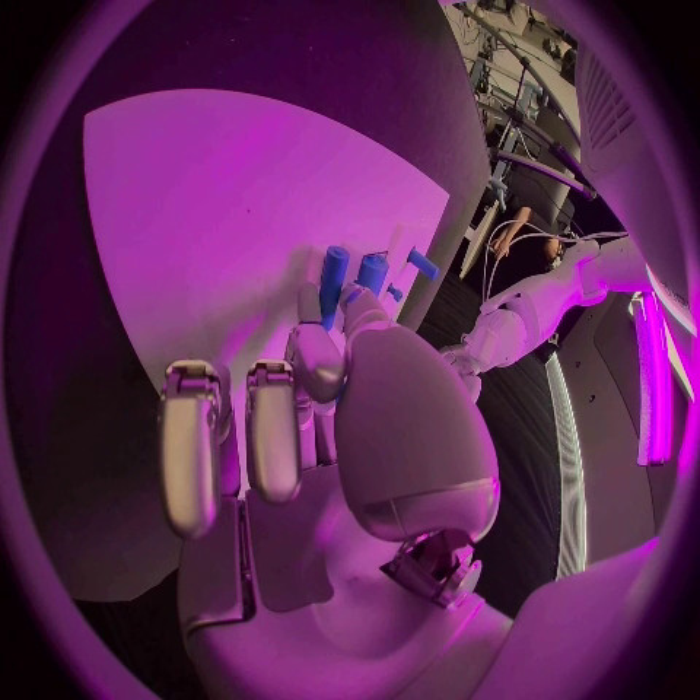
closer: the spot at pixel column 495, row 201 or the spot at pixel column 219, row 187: The spot at pixel column 219, row 187
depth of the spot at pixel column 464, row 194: 33 cm
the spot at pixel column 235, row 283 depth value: 10 cm
